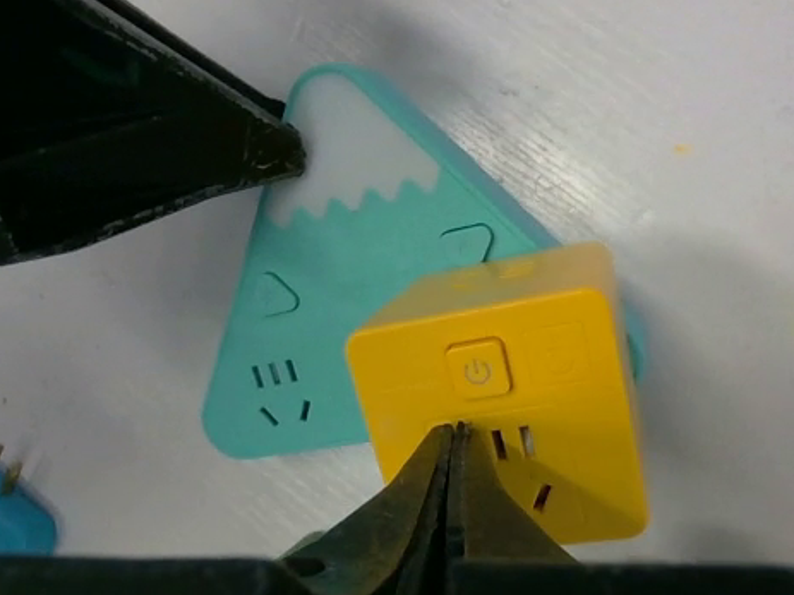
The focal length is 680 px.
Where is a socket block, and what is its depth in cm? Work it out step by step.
Position in the image: (511, 347)
Opposite edges: (369, 429), (633, 385)
Apparent span = √((633 − 369)² + (429 − 385)²) = 268 px
Physical span ≈ 5.8 cm
Depth = focal length × physical span / apparent span = 680 × 5.8 / 268 = 14.7 cm
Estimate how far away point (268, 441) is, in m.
0.231
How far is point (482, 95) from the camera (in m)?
0.233
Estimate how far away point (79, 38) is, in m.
0.145
